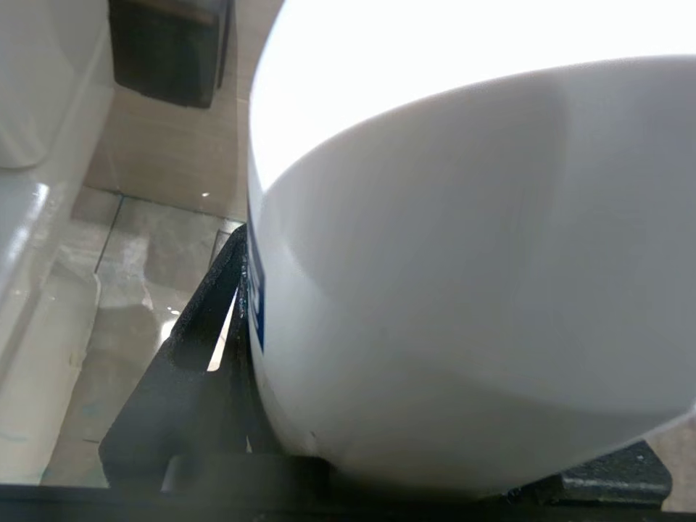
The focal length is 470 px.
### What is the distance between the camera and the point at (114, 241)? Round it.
70 centimeters

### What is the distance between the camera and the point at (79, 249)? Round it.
67 centimeters

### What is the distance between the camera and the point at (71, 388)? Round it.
61 centimeters

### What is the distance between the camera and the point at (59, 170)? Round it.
32 centimeters

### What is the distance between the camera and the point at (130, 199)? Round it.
73 centimeters

